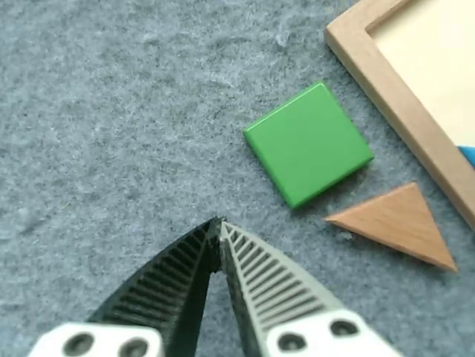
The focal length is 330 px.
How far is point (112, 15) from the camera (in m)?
0.141
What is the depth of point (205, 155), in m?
0.135
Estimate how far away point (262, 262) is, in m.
0.100
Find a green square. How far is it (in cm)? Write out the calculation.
Position in the image: (308, 143)
Opposite edges: (265, 171), (348, 118)
Size in the image = sqrt((348 - 265)**2 + (171 - 118)**2) = 98 px
True size ~ 3.5 cm
Depth = focal length * true size / size in the image = 330 * 3.5 / 98 = 11.8 cm
